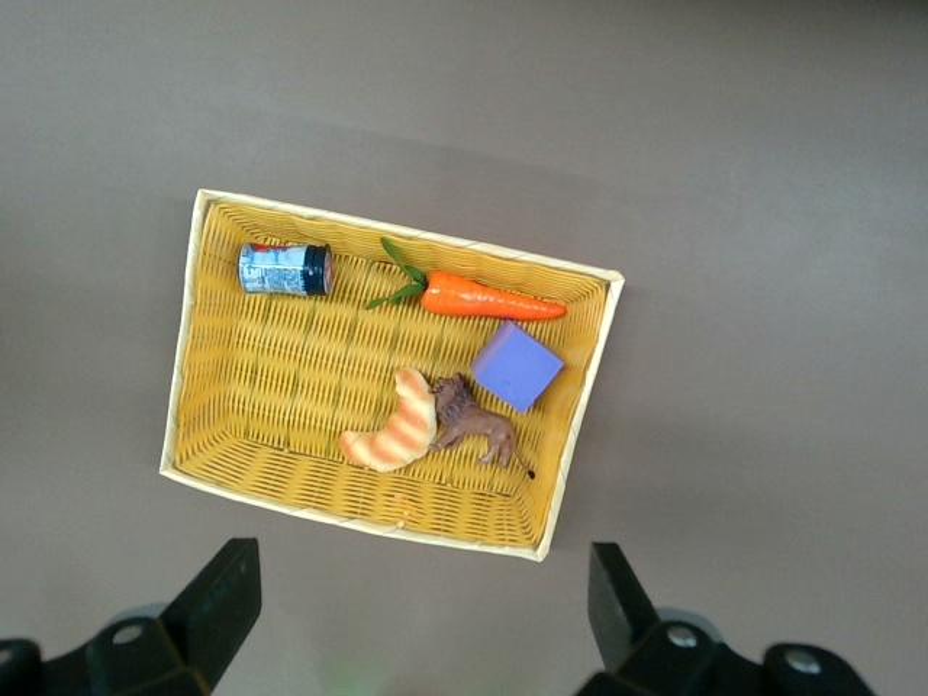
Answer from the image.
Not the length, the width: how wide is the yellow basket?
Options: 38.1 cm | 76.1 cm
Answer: 38.1 cm
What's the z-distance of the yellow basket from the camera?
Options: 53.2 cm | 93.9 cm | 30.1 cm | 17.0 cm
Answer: 53.2 cm
